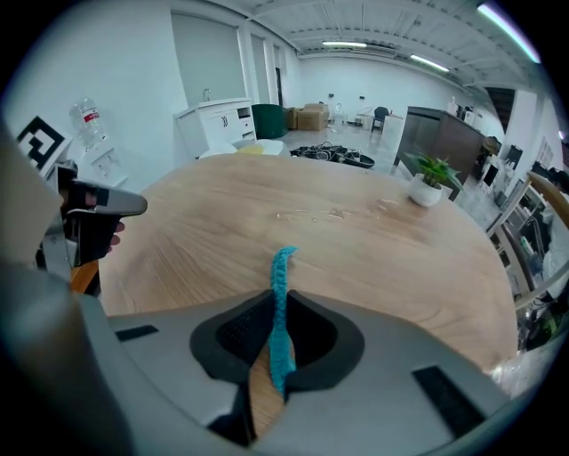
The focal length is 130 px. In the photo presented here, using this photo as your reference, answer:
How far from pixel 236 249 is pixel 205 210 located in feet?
0.372

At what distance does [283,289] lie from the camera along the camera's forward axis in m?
0.109

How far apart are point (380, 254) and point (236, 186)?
0.266 metres

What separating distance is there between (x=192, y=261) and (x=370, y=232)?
0.232 metres

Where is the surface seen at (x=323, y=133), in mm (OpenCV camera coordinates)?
(937, -2207, 2688)

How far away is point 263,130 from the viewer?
227.0cm

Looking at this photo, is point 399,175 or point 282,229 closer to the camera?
point 282,229

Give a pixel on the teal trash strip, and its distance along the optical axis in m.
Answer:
(281, 286), 0.111 m

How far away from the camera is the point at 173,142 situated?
1218mm

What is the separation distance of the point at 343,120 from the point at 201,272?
5.971 meters

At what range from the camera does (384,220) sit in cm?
17.0

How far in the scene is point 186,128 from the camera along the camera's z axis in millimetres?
1175

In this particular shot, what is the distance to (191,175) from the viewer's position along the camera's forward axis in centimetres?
34.4

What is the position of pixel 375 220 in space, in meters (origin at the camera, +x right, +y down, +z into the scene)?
(0.134, -0.011, 0.171)

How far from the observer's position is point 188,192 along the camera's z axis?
0.269 meters

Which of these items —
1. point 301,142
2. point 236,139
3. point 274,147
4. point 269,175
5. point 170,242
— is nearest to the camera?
point 170,242

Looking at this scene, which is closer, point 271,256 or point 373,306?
point 373,306

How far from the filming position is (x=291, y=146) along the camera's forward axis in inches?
78.28
